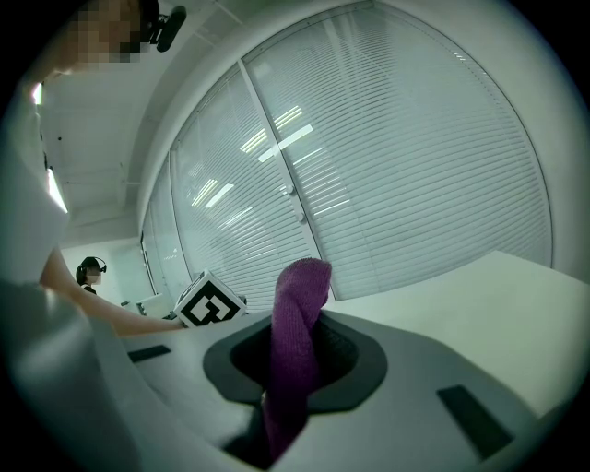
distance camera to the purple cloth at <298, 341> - 6.6 centimeters
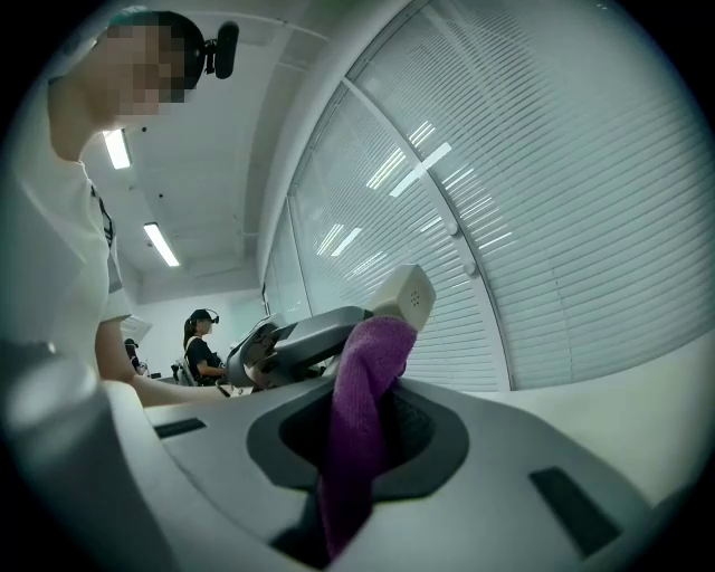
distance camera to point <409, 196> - 49.8 centimeters
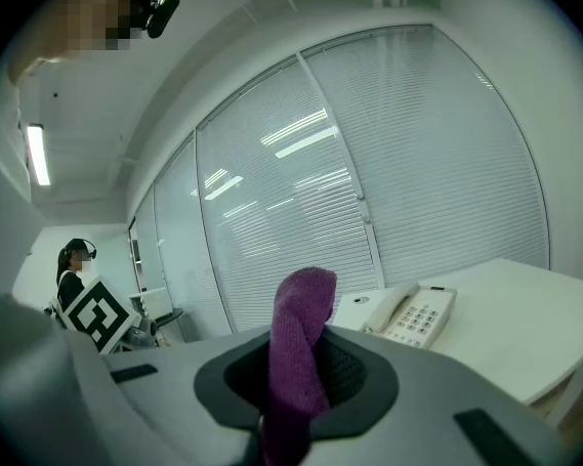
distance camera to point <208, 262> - 112.4 centimeters
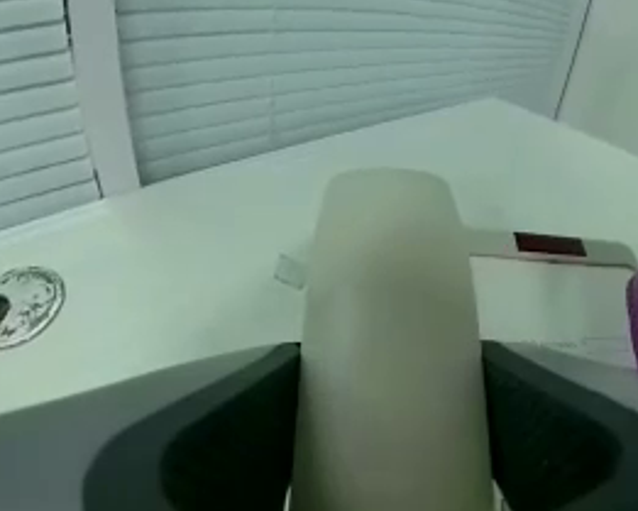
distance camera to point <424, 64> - 47.1 centimeters
